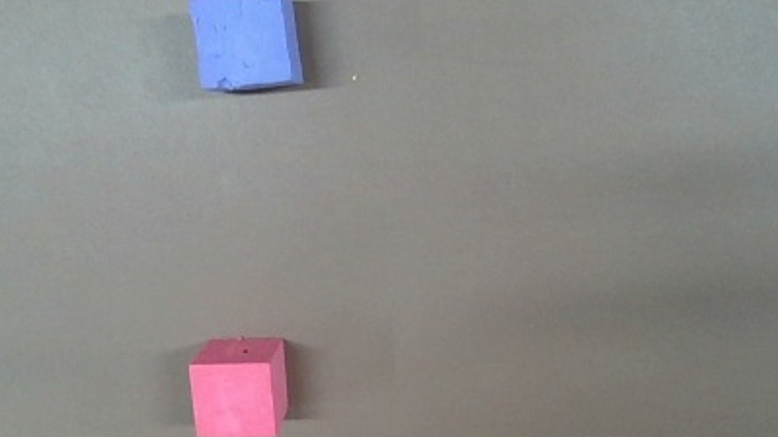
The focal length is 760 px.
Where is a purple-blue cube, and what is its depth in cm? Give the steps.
Location: (244, 30)
Endpoints: (198, 46), (295, 33)
Size in pixels = √((295 - 198)² + (46 - 33)²) = 98 px
Real size ≈ 6.3 cm
Distance = focal length · real size / size in pixels = 760 · 6.3 / 98 = 48.9 cm
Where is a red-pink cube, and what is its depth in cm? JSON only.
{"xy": [238, 391], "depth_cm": 55.0}
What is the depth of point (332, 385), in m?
0.61
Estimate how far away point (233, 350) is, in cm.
57.8
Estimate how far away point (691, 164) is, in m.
0.56
